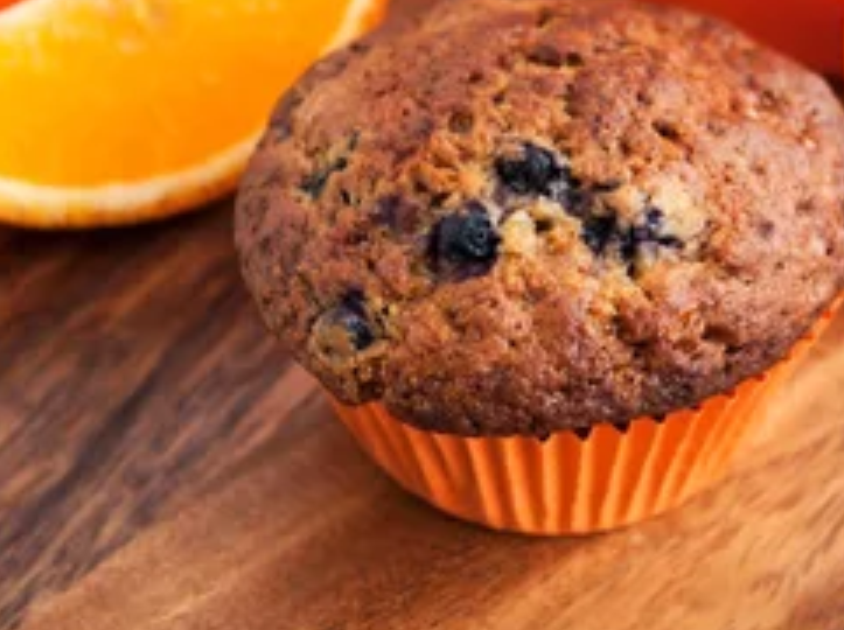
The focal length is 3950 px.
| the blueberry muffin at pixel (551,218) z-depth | 18 in. |
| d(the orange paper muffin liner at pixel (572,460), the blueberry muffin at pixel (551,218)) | 1 in. |
